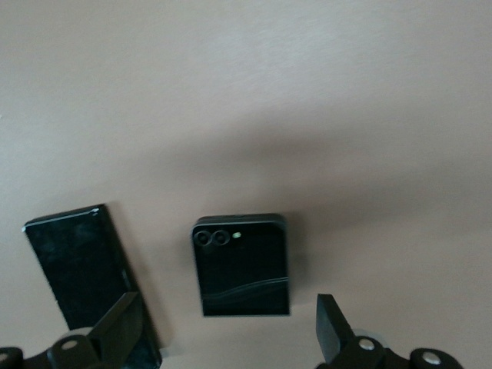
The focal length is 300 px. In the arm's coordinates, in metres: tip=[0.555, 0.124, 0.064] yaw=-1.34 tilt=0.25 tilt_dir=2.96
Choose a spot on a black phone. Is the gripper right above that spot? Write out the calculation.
Black phone: at (240, 249)
Where the gripper would land: (242, 247)
Error right in the picture ~ -0.001 m
Error up in the picture ~ -0.002 m
Picture right, in the arm's axes = (cos(yaw), sin(yaw)) = (cos(-1.34), sin(-1.34)) = (0.229, -0.973)
Picture up, in the arm's axes = (-sin(yaw), cos(yaw)) = (0.973, 0.229)
Move = error right * picture right + error up * picture up = -0.001 * (0.229, -0.973) + (-0.002) * (0.973, 0.229) = (-0.002, 0.001) m
Goal = tip + move = (0.555, 0.124) + (-0.002, 0.001) = (0.553, 0.125) m
Length of the move = sqrt((-0.002)**2 + 0.001**2) = 0.002 m
Lined up (within 0.02 m)? 0.002 < 0.02, so yes
